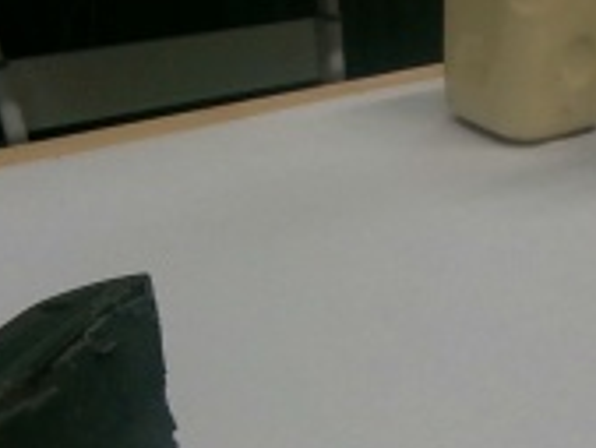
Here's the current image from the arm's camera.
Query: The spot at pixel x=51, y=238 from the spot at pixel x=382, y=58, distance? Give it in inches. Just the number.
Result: 75
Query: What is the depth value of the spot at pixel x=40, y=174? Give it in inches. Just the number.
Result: 17
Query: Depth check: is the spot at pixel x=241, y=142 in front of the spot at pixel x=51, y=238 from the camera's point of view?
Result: no
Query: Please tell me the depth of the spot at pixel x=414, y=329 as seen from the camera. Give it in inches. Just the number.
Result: 11
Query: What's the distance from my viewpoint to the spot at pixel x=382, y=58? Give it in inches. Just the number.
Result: 86
